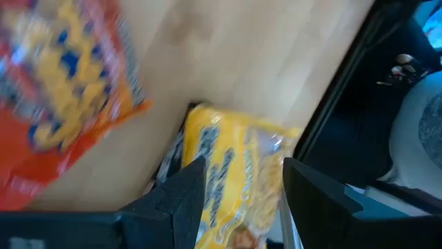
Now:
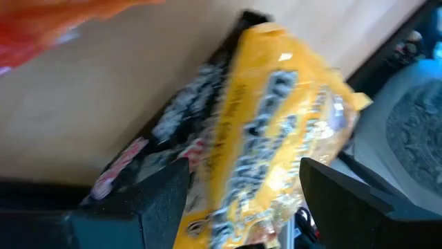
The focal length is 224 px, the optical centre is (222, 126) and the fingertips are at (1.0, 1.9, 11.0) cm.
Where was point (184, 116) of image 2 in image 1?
[171, 163]
